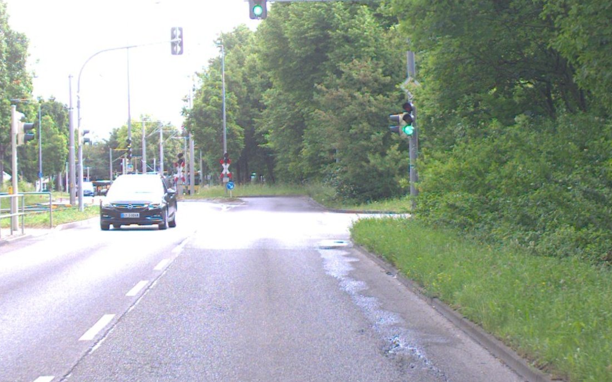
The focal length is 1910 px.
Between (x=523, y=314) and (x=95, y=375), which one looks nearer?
(x=95, y=375)

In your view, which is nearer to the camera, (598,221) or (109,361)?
(109,361)

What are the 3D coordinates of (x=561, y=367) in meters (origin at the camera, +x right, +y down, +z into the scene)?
(1.80, 1.23, 13.49)

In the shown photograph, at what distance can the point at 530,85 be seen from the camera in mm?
42923

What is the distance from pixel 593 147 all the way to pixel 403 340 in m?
10.1

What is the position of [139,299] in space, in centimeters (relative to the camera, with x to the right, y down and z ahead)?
(-199, 129, 2279)

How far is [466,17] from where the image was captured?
101 ft

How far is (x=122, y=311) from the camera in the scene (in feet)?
68.3

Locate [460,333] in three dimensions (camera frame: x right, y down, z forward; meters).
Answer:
(1.46, 1.34, 18.05)

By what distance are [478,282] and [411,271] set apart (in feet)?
22.5

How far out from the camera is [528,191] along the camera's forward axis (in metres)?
27.5

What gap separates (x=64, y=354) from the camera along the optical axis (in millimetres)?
15949

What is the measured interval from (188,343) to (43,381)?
334 cm

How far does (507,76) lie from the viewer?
37.3 metres

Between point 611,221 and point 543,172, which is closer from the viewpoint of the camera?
point 611,221

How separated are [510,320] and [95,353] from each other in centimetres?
360

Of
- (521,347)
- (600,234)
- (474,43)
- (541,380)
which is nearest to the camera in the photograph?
(541,380)

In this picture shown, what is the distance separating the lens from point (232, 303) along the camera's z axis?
2215cm

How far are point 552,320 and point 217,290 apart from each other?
930 centimetres

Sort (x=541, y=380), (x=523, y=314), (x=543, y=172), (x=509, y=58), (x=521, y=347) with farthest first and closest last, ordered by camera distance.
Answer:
(x=509, y=58) → (x=543, y=172) → (x=523, y=314) → (x=521, y=347) → (x=541, y=380)

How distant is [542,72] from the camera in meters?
42.1

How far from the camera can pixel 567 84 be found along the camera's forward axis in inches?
1661

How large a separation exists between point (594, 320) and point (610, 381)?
3.11 meters
